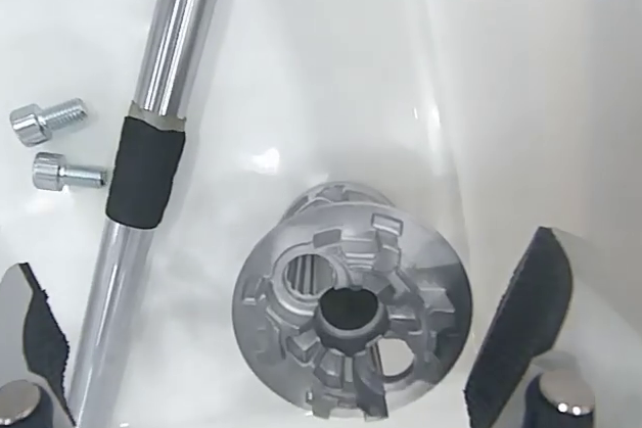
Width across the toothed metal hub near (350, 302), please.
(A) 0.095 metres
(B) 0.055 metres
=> (B) 0.055 metres
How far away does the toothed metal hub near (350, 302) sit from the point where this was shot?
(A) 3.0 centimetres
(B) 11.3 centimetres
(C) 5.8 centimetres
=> (B) 11.3 centimetres
